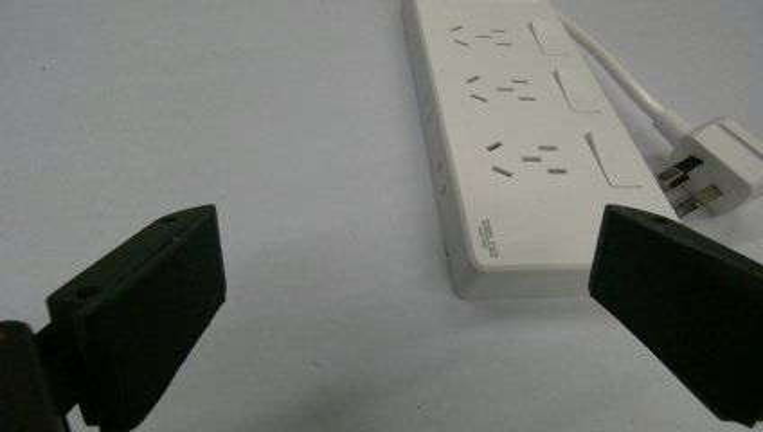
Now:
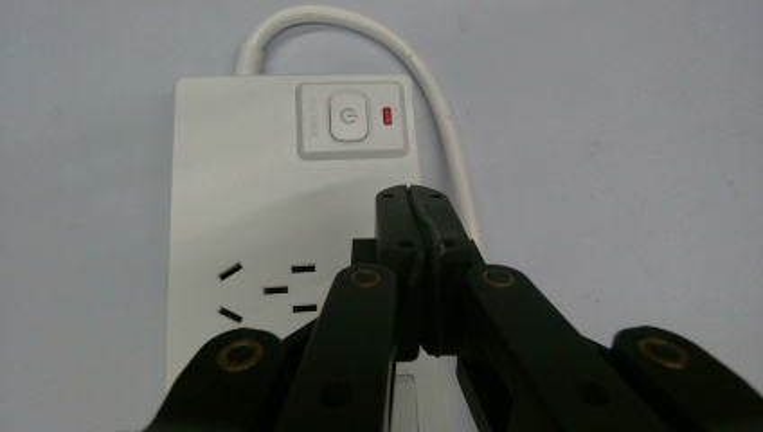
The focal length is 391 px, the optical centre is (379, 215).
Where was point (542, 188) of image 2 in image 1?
[618, 46]
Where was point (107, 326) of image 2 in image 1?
[362, 81]
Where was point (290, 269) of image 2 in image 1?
[490, 30]
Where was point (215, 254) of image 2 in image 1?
[445, 22]
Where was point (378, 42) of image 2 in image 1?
out of view
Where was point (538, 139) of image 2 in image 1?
[608, 27]
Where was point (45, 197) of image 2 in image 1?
[319, 29]
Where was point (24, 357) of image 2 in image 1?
[314, 90]
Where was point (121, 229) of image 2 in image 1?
[365, 44]
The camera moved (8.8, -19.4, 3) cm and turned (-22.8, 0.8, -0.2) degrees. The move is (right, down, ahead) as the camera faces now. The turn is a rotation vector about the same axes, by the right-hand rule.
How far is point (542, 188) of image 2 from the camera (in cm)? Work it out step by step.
Match in image 1: (618, 46)
Lens distortion: small
Corrected for the turn = (618, 46) rotated by (22.8, -0.8, 0.2) degrees = (687, -188)
Parallax in y = -188 - 188 = -376 px
Pixels from centre = -188 - 215 = -403 px
Depth = (focal length * move down - pixels from centre * move ahead) / parallax = (391 * (-19.4) - (-403) * 3) / (-376) = (-7585.4 - (-1209)) / (-376) = -6376.4 / (-376) = 17.0 cm
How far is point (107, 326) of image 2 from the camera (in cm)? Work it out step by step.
Match in image 1: (362, 81)
Lens distortion: small
Corrected for the turn = (362, 81) rotated by (22.8, -0.8, 0.2) degrees = (352, -134)
Parallax in y = -134 - 326 = -460 px
Pixels from centre = -134 - 215 = -349 px
Depth = (focal length * move down - pixels from centre * move ahead) / parallax = (391 * (-19.4) - (-349) * 3) / (-460) = (-7585.4 - (-1047)) / (-460) = -6538.4 / (-460) = 14.2 cm
